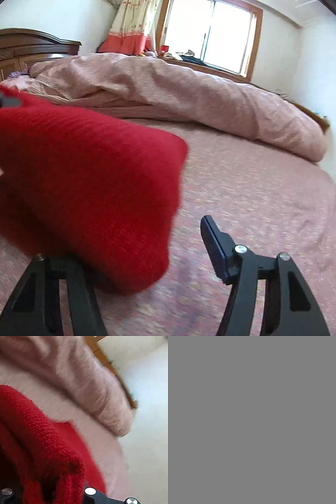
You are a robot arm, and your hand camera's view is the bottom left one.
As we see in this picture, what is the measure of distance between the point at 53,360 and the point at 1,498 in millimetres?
345

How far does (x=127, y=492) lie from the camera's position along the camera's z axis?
738 millimetres

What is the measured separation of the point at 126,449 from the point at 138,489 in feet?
1.984

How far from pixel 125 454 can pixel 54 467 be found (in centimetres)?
203.7

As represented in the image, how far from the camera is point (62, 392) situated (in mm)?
506

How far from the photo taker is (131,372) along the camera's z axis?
2560 mm

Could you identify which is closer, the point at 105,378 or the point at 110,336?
the point at 105,378

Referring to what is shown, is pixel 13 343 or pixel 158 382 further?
pixel 158 382

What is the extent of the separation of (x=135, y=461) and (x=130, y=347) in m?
2.174

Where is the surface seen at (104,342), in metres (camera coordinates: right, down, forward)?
(0.484, -1.497, 2.408)

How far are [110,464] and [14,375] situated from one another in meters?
0.555

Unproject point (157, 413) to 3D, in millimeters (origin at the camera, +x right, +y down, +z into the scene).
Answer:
(1170, -116, 1975)

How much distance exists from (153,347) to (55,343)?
307.9 centimetres

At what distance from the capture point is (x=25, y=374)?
338mm

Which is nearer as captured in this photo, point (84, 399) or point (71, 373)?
point (71, 373)

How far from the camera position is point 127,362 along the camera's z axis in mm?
2718

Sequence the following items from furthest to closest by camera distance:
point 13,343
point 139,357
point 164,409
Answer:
point 139,357, point 164,409, point 13,343

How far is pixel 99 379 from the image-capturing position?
0.504 m

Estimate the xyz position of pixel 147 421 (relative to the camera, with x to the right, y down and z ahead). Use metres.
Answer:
(1.005, 0.004, 2.008)

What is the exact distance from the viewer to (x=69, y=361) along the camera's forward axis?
14.96 inches

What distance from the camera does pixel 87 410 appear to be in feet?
2.051

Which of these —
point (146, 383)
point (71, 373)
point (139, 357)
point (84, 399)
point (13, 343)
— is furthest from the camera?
point (139, 357)

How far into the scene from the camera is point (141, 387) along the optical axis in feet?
7.565
